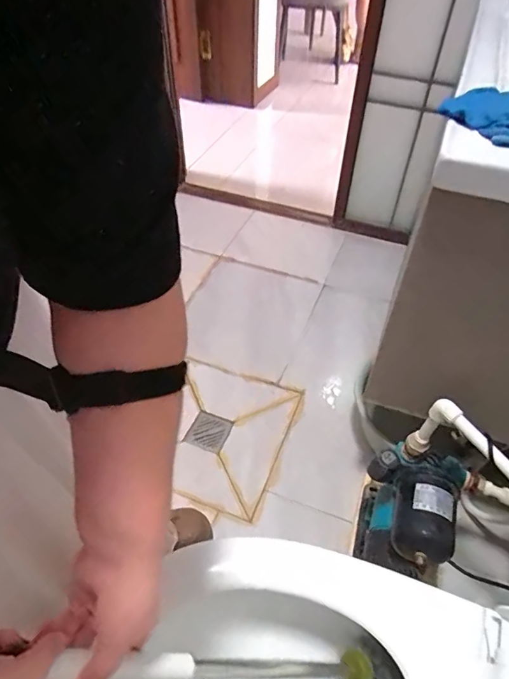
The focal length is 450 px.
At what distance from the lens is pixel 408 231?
165.5 centimetres

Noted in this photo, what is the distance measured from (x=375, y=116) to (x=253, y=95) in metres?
1.23

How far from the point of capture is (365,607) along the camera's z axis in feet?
1.71

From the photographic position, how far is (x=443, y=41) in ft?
4.14

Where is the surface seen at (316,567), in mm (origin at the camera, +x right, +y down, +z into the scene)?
(80, 291, 552)

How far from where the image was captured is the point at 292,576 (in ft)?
1.79

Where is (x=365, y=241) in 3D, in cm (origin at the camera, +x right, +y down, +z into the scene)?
(43.7, -37.5, 177.5)

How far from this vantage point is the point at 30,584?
0.57 metres

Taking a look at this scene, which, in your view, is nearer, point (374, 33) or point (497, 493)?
point (497, 493)

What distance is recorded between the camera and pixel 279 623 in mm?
621

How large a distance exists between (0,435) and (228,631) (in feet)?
1.39

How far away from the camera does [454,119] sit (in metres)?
0.59

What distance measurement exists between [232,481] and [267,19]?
7.750 feet

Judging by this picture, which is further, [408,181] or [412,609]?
[408,181]

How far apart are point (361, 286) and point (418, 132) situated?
53.2 centimetres

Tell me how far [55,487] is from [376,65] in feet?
5.12

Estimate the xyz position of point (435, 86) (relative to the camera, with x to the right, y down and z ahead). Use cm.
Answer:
(51.3, -71.0, 131.6)

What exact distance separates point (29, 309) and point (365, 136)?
4.937ft

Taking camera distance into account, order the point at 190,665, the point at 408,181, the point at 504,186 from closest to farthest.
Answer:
the point at 190,665, the point at 504,186, the point at 408,181

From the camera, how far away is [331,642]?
0.61m

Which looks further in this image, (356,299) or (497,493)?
(356,299)

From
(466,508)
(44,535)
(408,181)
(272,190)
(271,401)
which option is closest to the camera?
(44,535)

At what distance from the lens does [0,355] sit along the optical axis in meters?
0.40
